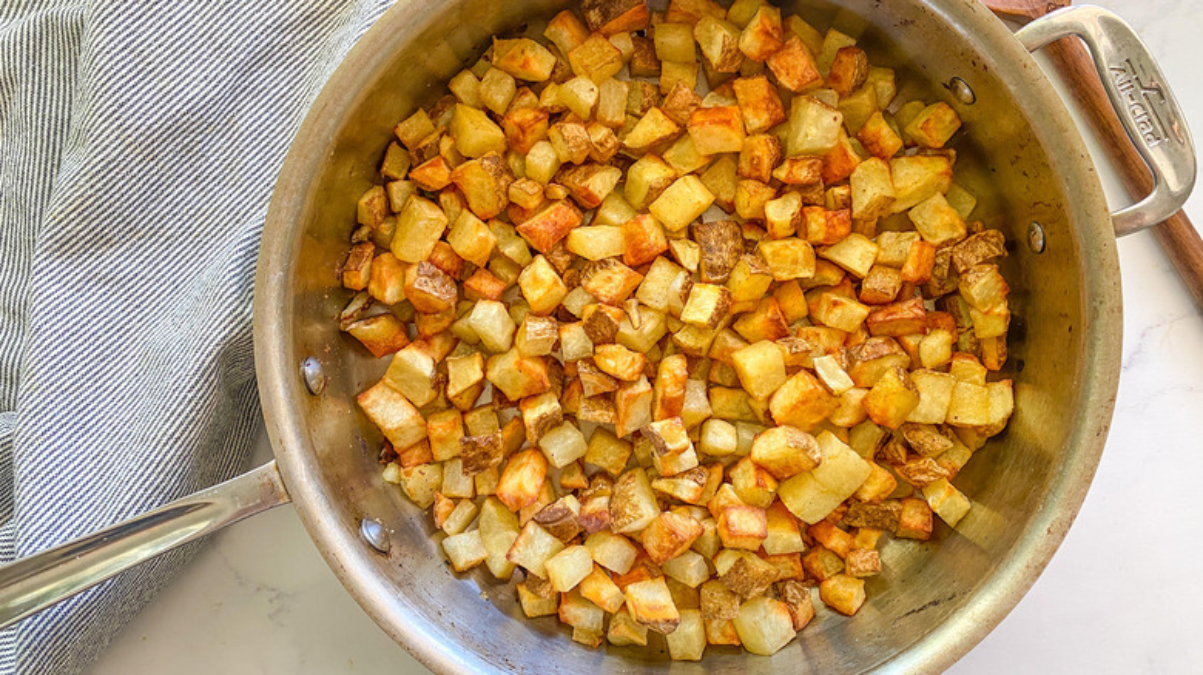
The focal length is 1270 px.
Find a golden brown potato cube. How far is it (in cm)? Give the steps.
Pixel: (785, 452)
Edge pixels: (751, 449), (821, 455)
Size in the image = √((821 - 751)² + (455 - 449)²) = 70 px
Real size ≈ 2.6 cm
Depth = focal length · real size / size in the image = 1270 · 2.6 / 70 = 47.2 cm
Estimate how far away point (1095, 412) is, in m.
0.438
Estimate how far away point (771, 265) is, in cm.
48.6
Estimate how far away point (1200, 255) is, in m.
0.513
